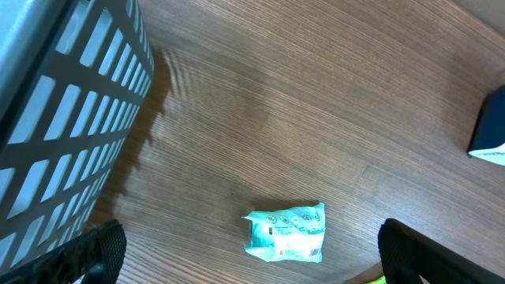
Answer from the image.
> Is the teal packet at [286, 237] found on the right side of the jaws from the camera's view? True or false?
True.
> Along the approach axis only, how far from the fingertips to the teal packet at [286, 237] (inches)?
6.2 inches.
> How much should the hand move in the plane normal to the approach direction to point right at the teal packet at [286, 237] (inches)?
Right 1.6 inches, down 6.6 inches.
